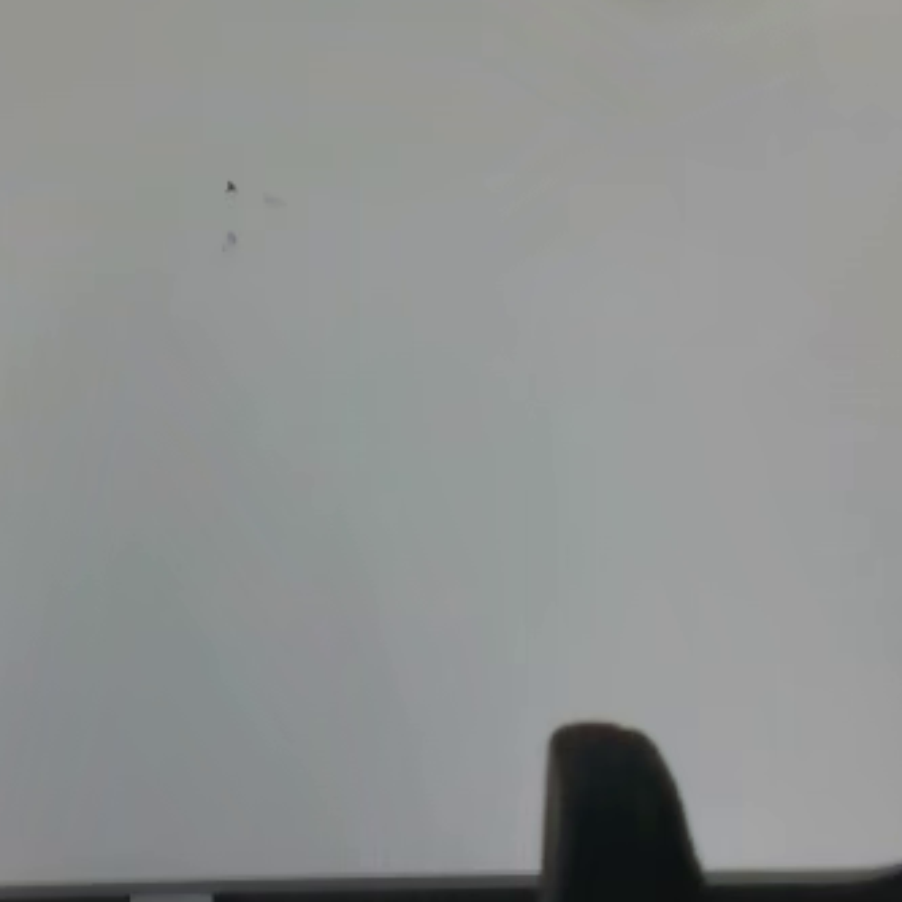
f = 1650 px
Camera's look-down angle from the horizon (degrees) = 64
